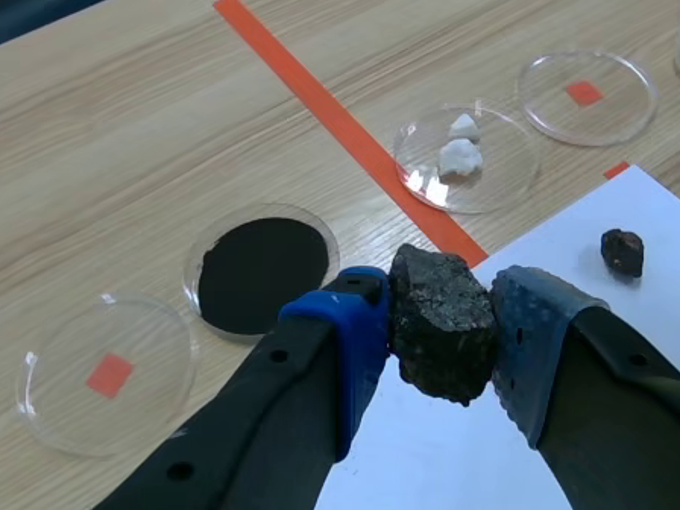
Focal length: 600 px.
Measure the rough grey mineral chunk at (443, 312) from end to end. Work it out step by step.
True span ≈ 3.7 cm
Edges: (442, 254), (445, 399)
Apparent span = √((445 - 442)² + (399 - 254)²) = 145 px
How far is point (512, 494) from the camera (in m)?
0.276
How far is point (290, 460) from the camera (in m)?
0.098
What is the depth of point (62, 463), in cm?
29.2
